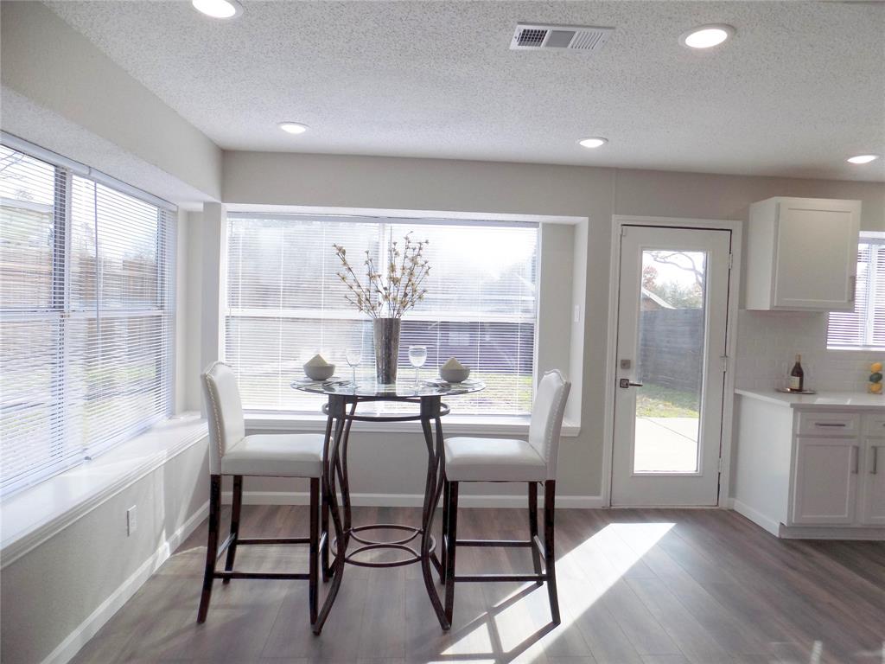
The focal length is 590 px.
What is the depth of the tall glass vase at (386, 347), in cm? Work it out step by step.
Endpoints: (386, 317), (386, 384)
Real size ~ 30.7 cm
Size in pixels = 384 - 317 = 67 px
Distance = focal length * real size / size in pixels = 590 * 30.7 / 67 = 270.3 cm
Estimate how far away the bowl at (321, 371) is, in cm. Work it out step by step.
Endpoints: (303, 371), (334, 371)
Real size ~ 14.5 cm
Size in pixels = 334 - 303 = 31 px
Distance = focal length * real size / size in pixels = 590 * 14.5 / 31 = 276.0 cm
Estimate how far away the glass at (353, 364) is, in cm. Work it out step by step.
Endpoints: (352, 348), (352, 384)
Real size ~ 15.8 cm
Size in pixels = 384 - 348 = 36 px
Distance = focal length * real size / size in pixels = 590 * 15.8 / 36 = 258.9 cm
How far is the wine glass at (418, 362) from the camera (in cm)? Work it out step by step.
Endpoints: (416, 345), (416, 385)
Real size ~ 18.6 cm
Size in pixels = 385 - 345 = 40 px
Distance = focal length * real size / size in pixels = 590 * 18.6 / 40 = 274.4 cm
